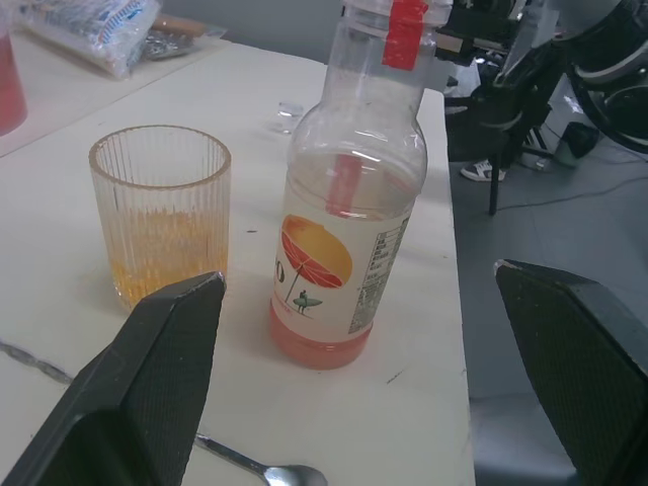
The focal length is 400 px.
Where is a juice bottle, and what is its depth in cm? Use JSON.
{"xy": [358, 152], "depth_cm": 16.2}
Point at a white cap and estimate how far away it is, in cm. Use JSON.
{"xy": [437, 15], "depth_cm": 14.2}
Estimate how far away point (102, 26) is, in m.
0.482
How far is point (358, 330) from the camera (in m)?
0.209
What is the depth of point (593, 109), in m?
0.322
